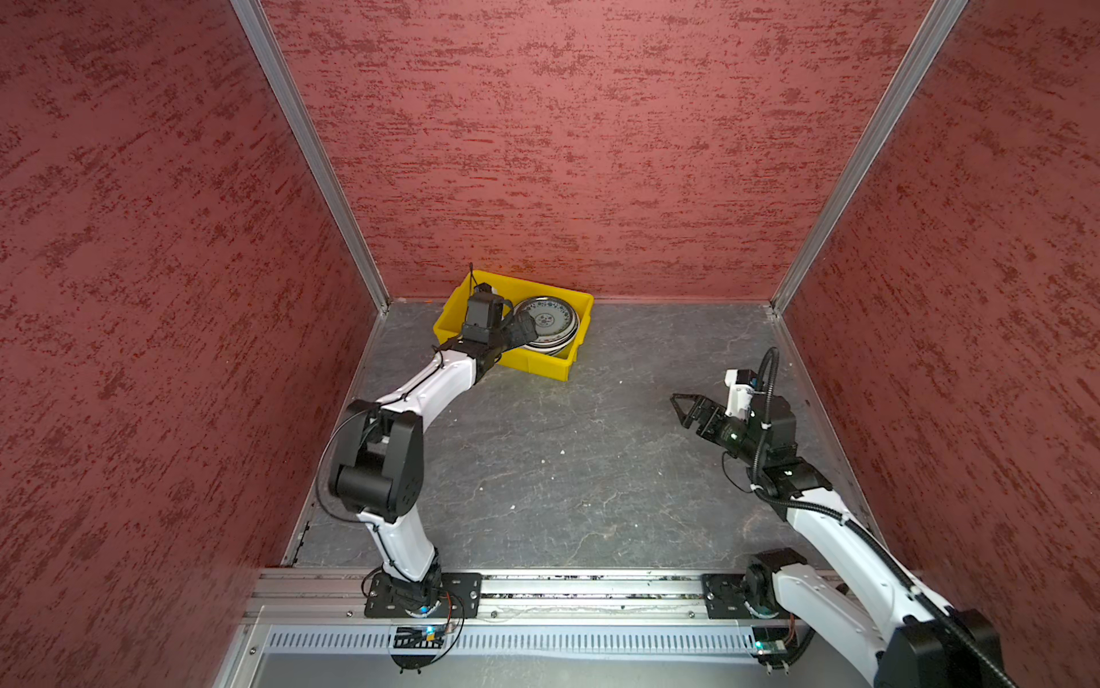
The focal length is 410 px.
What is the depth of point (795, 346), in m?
1.222
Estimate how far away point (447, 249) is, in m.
1.139
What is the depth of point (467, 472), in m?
0.910
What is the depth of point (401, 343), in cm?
114.1
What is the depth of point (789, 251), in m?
1.158
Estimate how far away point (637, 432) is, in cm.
97.8
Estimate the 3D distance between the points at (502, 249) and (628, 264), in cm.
35.7
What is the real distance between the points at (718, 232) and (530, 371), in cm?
61.6
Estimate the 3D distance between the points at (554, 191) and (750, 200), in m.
0.486
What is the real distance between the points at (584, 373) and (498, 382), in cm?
22.3
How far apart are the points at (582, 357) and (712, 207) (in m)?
0.505
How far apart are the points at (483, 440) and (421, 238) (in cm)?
56.2
